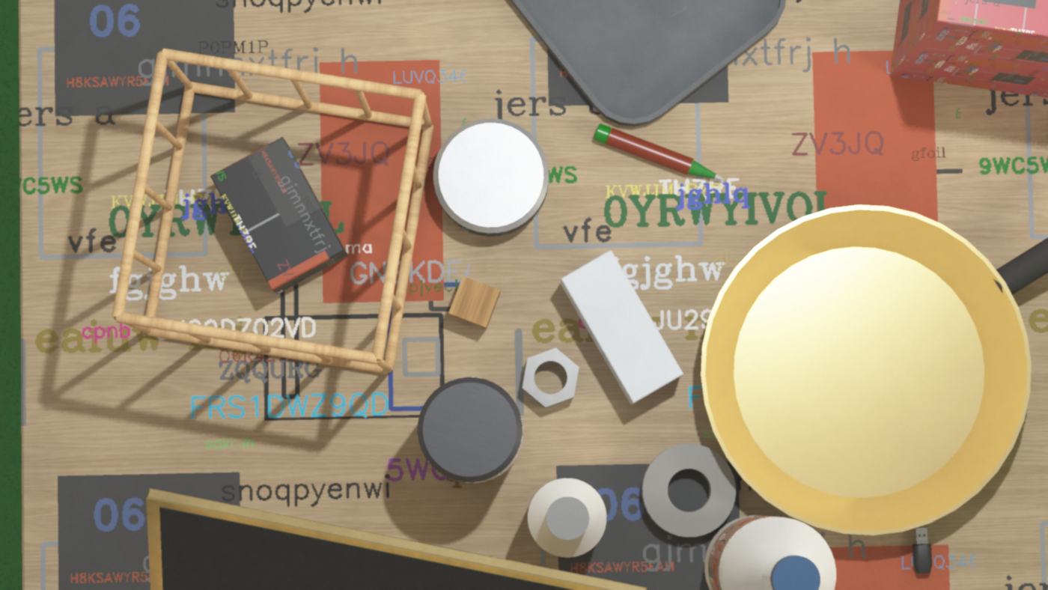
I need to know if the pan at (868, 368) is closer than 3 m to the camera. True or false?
True
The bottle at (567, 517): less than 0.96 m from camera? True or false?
False
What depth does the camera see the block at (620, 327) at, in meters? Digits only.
1.94
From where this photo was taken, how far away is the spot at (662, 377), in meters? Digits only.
1.94
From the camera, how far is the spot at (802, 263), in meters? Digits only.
1.98
